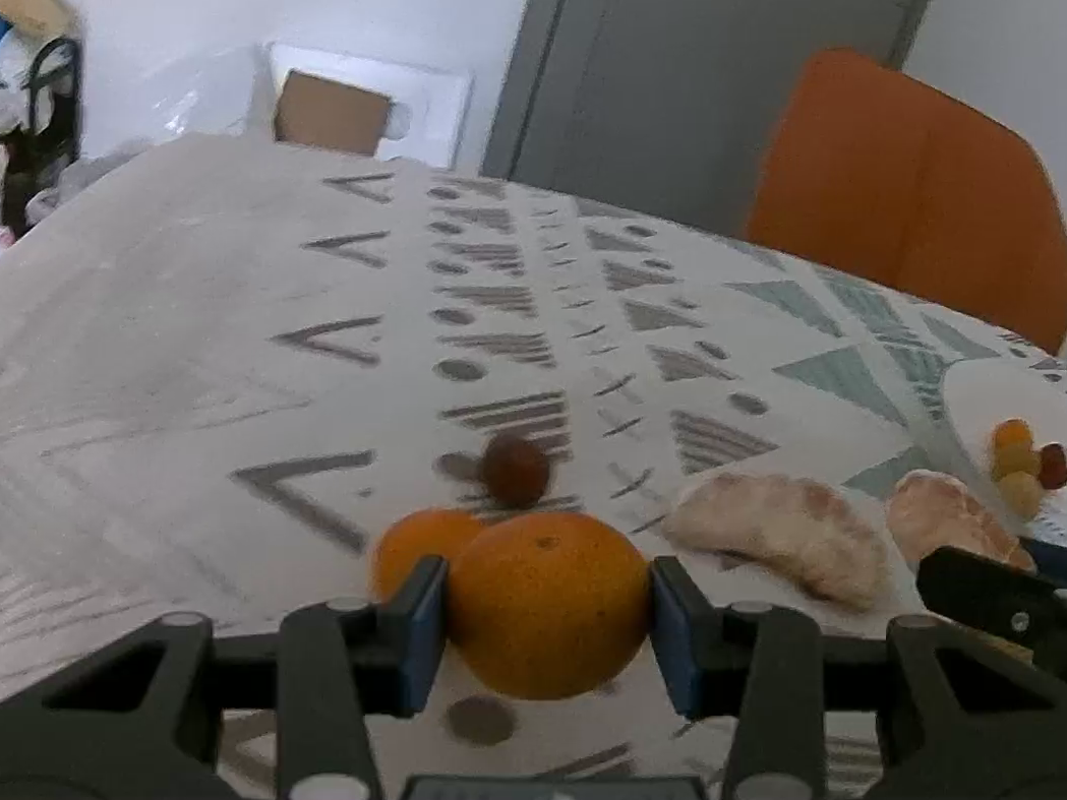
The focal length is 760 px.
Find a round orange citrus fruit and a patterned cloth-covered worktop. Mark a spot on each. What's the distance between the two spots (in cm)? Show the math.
Round orange citrus fruit: at (546, 603), depth ≈ 12.8 cm
Patterned cloth-covered worktop: at (153, 347), depth ≈ 25.6 cm
Difference in the image plane ≈ 15.9 cm
Depth difference = 25.6 - 12.8 = 12.8 cm
Total distance = √(difference in the image plane² + depth difference²) = √(15.9² + 12.8²) = 20.4 cm
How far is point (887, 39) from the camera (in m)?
1.543
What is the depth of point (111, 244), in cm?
30.6
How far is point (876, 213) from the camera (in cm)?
76.7
